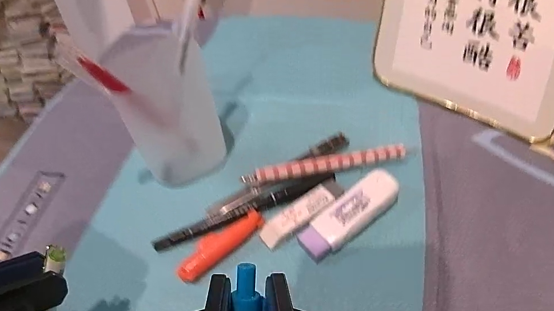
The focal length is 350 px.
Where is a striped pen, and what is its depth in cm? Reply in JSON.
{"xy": [352, 160], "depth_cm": 25.4}
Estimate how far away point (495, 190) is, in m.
0.225
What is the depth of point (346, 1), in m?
0.568
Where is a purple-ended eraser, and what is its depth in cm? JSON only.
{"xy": [311, 240], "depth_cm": 21.8}
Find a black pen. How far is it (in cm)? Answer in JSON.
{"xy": [263, 201], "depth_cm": 24.5}
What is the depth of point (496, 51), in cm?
23.4
